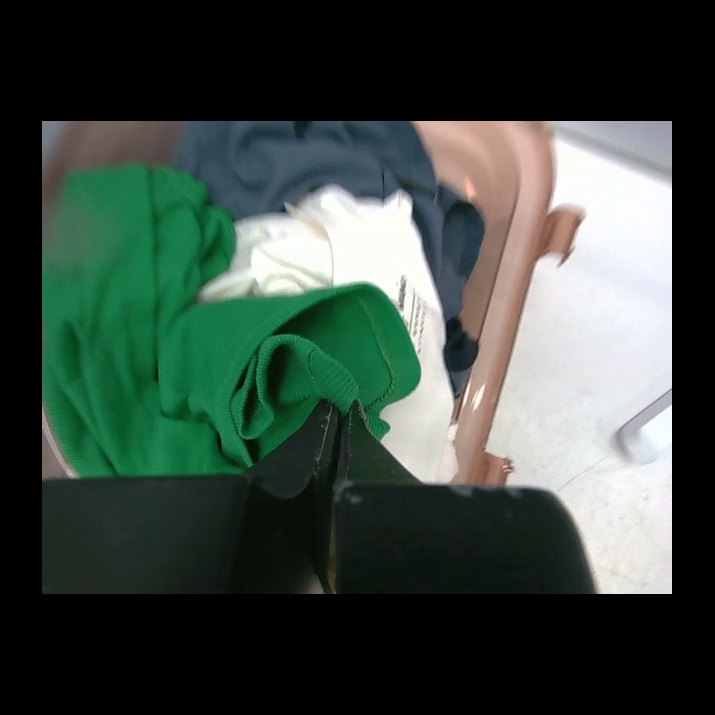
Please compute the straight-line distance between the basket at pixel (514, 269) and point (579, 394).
16.9 centimetres
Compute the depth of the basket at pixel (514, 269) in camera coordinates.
27.9 centimetres
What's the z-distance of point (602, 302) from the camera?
37.7 centimetres
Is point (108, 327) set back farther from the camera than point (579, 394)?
No
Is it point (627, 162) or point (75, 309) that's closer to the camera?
Point (75, 309)
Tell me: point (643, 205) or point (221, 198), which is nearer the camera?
Point (221, 198)
